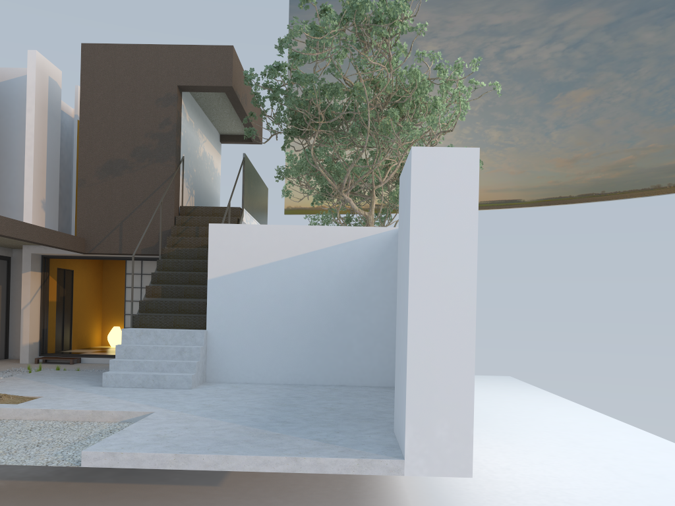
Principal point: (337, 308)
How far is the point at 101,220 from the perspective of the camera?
10.4m

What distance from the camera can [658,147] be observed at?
17561 mm

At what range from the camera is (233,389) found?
7581 mm

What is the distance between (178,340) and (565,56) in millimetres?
17396

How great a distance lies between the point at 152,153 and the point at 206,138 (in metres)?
2.43

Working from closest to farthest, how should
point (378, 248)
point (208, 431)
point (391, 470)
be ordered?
point (391, 470), point (208, 431), point (378, 248)

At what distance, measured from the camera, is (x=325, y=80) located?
73.9 feet

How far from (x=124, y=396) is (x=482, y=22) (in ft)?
64.2

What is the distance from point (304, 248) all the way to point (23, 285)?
19.4ft

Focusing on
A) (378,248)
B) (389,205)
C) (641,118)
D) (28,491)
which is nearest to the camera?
(28,491)

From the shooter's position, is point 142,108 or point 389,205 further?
point 389,205

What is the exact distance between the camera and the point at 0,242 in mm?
10402

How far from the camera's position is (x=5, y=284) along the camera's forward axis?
11.4 meters

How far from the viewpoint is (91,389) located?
729cm

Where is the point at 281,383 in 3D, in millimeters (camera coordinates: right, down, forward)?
(-795, 1060, 8206)

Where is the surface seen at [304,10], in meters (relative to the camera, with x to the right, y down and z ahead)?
(-1.30, -11.58, 22.68)

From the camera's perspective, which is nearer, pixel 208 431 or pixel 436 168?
pixel 436 168

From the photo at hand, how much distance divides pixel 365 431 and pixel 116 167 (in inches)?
302

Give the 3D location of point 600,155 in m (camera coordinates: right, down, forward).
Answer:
(8.44, -4.89, 18.70)

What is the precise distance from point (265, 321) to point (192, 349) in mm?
1072

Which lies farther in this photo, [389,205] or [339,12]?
[339,12]

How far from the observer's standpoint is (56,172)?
38.0 ft

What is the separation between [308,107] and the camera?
957 centimetres
